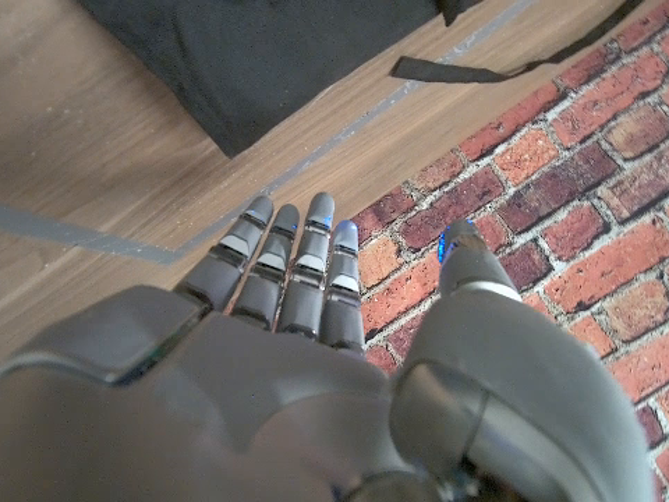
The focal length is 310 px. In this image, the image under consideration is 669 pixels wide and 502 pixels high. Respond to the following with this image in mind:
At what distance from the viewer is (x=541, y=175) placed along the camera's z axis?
52.6 centimetres

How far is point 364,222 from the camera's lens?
0.562 metres

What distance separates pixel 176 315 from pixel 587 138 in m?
0.661

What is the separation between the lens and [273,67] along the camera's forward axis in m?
0.165

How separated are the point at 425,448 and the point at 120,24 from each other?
157 millimetres

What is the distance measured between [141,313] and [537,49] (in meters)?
0.503

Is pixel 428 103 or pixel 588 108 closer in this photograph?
pixel 428 103

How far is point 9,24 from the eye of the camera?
0.107 metres

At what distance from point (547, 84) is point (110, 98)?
0.642 m

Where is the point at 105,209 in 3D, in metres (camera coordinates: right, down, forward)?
(-0.151, -0.025, 0.201)

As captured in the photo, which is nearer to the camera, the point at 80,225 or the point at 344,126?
the point at 80,225

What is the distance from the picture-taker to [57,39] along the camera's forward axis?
0.118 metres

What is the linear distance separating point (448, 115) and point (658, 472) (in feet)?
1.866

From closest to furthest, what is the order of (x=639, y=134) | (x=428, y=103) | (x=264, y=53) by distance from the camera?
(x=264, y=53) < (x=428, y=103) < (x=639, y=134)

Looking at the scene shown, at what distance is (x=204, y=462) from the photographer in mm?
49

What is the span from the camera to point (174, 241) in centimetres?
28.2

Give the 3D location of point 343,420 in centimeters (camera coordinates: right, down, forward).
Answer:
(0.2, 3.0, 5.9)

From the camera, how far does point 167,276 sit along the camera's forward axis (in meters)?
0.328

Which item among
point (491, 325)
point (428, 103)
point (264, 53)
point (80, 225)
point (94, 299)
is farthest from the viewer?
point (428, 103)

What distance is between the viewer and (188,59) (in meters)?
0.135

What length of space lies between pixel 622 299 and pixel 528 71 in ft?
1.135

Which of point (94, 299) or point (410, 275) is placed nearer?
point (94, 299)

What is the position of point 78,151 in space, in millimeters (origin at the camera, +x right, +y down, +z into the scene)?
(-132, -47, 158)
